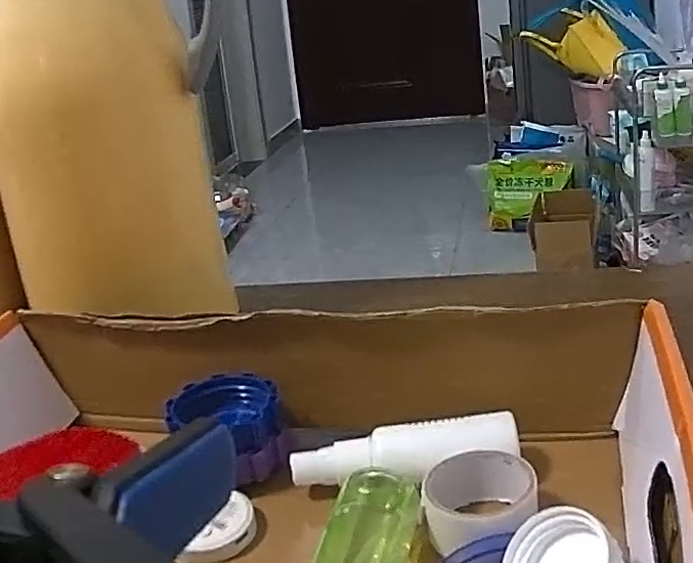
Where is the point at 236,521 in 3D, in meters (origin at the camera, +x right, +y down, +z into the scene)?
(-0.047, 0.098, 0.303)

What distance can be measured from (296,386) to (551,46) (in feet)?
7.922

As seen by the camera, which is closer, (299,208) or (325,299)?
(325,299)

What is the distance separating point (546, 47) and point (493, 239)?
2.343 feet

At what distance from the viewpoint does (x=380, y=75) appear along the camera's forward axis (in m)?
4.470

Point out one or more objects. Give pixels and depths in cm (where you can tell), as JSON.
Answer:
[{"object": "green clear bottle", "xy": [360, 554]}, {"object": "tape roll", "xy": [483, 492], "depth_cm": 29.1}, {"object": "white spray bottle", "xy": [422, 446], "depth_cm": 30.4}]

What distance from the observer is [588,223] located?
6.488 feet

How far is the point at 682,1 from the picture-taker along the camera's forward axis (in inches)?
81.63

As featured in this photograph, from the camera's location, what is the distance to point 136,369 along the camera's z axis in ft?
1.243

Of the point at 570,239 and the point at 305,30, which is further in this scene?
the point at 305,30

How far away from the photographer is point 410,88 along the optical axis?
175.71 inches

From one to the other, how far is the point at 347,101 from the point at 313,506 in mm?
4420

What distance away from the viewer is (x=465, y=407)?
33.9cm

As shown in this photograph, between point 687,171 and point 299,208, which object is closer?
point 687,171

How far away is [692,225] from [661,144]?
291 millimetres

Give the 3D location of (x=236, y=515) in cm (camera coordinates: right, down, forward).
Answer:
(-4.8, 9.6, 30.5)

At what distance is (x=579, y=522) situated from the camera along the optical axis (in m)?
0.233

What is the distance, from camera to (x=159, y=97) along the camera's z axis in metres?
0.427
